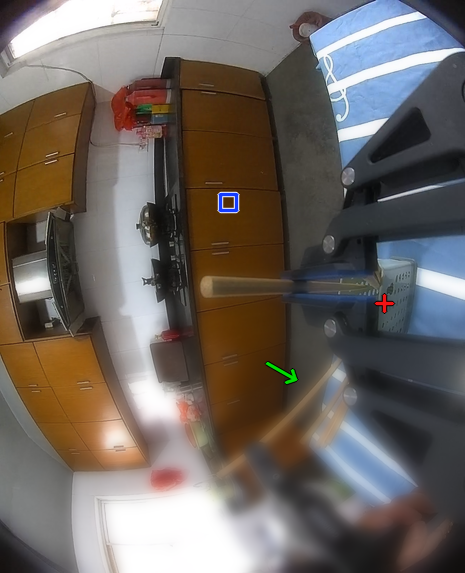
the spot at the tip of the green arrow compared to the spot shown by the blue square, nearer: The spot shown by the blue square.
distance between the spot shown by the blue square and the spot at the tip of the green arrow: 146.4cm.
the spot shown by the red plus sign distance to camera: 21.7cm.
